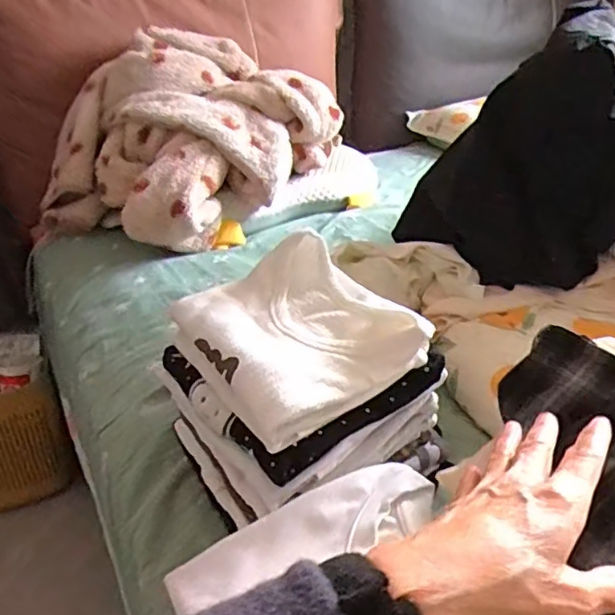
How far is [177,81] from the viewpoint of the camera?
3.813 feet

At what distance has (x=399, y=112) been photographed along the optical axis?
5.625 feet

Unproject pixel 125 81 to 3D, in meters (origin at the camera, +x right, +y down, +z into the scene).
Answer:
(-0.361, -0.448, 1.215)

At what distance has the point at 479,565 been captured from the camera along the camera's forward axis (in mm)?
264

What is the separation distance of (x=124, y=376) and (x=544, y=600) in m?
0.61

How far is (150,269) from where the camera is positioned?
3.377 feet

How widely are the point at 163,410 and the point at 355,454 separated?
28.2 cm

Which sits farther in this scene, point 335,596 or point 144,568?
point 144,568

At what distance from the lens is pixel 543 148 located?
67.4cm

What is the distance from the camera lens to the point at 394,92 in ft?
5.63

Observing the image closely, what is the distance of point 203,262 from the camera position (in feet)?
3.56

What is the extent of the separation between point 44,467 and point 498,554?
1.27 m

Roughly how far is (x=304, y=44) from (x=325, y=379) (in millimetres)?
1237

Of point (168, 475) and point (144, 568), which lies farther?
point (168, 475)

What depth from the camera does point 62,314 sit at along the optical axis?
98.6cm

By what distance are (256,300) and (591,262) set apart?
404 mm

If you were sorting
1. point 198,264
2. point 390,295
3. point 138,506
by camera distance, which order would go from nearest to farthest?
point 138,506 < point 390,295 < point 198,264

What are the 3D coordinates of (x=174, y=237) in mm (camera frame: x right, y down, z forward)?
(-227, -120, 1049)

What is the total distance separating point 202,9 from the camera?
1379 mm

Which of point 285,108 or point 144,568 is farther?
point 285,108

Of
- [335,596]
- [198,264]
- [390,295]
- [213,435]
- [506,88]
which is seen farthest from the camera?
[198,264]

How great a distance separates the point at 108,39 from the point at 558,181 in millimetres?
1075

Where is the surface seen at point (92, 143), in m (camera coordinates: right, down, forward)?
(-0.405, -0.310, 1.155)
